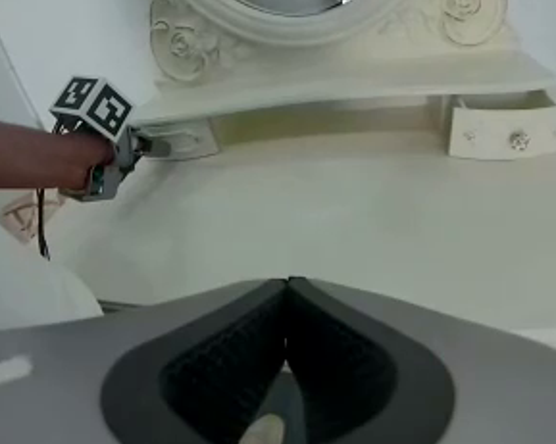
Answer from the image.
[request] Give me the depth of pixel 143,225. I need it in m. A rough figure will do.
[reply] Close to 0.43 m.
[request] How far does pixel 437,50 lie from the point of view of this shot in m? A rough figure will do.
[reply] Roughly 0.39 m from the viewpoint.
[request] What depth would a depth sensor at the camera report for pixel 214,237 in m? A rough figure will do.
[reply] About 0.39 m from the camera.
